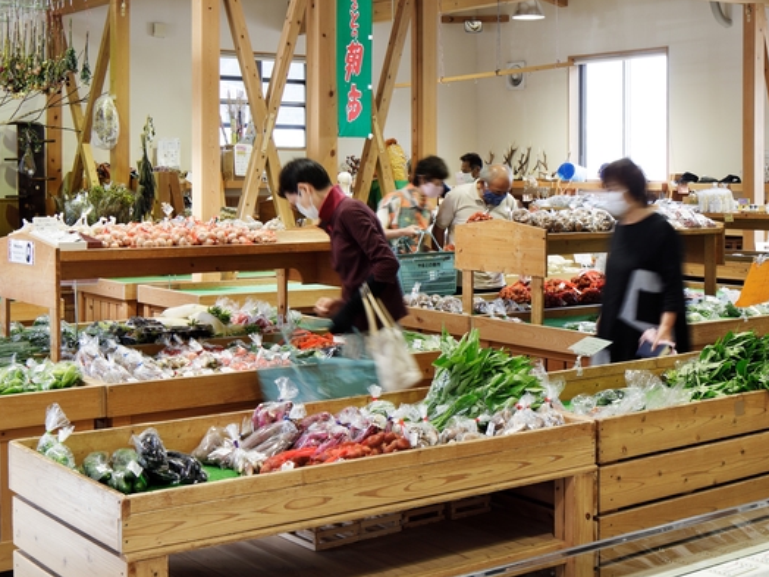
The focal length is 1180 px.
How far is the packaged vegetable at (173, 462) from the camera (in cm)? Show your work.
Edge pixels: (132, 436), (199, 483)
Actual span ≈ 24.8 cm
Span in pixels = √((199 − 132)² + (483 − 436)²) = 82 px
Depth = focal length × actual span / span in pixels = 1180 × 24.8 / 82 = 356.9 cm
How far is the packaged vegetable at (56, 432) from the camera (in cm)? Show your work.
Edge pixels: (56, 403), (59, 463)
Actual span ≈ 18.7 cm
Span in pixels = √((59 − 56)² + (463 − 403)²) = 60 px
Depth = focal length × actual span / span in pixels = 1180 × 18.7 / 60 = 367.8 cm
